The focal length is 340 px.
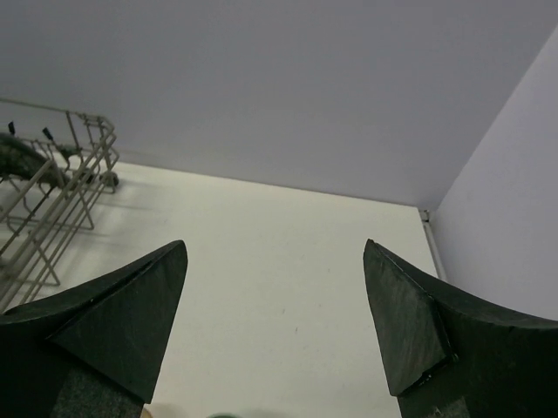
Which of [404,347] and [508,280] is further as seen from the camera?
[508,280]

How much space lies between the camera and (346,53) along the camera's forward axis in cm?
55.5

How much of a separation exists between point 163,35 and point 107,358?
0.581 meters

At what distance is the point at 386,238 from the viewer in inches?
27.59

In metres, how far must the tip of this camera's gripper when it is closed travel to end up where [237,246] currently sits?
0.492

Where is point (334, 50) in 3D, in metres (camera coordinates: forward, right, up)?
(0.553, 0.080, 0.254)

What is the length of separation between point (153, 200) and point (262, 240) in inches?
9.13

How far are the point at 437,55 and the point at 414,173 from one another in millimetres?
246

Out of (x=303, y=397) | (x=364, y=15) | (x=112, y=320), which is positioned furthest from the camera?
(x=364, y=15)

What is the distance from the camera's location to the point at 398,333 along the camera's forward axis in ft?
0.336

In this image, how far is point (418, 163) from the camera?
70.1cm

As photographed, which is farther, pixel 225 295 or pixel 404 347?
pixel 225 295

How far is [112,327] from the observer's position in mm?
87

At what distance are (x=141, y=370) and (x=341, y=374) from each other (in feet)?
1.500

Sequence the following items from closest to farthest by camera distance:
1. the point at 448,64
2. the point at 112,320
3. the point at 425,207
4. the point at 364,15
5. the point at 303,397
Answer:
the point at 112,320
the point at 303,397
the point at 364,15
the point at 448,64
the point at 425,207

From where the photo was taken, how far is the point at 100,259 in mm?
571

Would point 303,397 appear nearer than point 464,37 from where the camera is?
Yes

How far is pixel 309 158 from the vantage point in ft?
2.317

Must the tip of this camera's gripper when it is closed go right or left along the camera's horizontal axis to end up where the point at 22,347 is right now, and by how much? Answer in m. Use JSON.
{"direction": "left", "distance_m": 0.040}

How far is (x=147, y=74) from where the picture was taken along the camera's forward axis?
1.957ft

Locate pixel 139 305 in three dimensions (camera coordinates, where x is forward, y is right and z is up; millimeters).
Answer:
(103, -44, -29)

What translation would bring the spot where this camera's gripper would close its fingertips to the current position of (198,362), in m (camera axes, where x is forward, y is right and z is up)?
(0.332, -0.117, -0.200)

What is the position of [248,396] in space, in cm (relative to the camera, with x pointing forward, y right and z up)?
(46.0, -4.9, -25.5)

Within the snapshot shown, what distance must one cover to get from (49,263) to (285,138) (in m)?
0.451

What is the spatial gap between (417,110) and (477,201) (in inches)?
8.21

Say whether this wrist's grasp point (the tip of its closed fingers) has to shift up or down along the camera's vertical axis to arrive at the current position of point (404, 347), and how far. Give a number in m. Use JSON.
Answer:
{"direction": "down", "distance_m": 0.021}

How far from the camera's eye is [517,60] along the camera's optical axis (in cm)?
54.7
